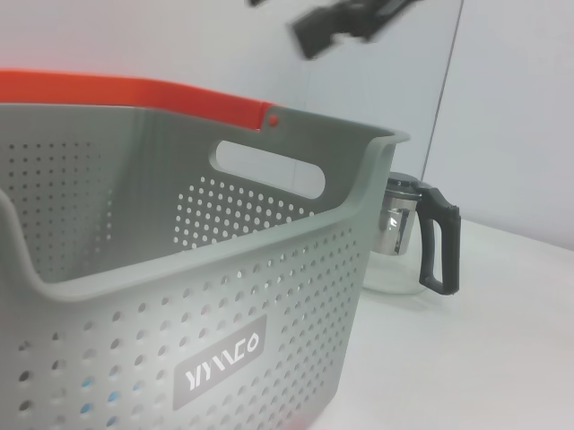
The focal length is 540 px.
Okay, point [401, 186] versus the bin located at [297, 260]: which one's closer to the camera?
the bin located at [297, 260]
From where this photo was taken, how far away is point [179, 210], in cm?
48.3 cm
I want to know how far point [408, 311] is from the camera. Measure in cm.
56.2 cm
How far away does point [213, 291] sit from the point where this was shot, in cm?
21.7 cm
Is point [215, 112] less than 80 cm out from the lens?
yes
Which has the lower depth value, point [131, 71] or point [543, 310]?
point [131, 71]
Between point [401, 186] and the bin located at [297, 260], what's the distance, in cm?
33.1 cm
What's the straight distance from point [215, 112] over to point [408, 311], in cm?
28.3 cm
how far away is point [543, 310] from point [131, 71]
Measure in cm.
50.1 cm
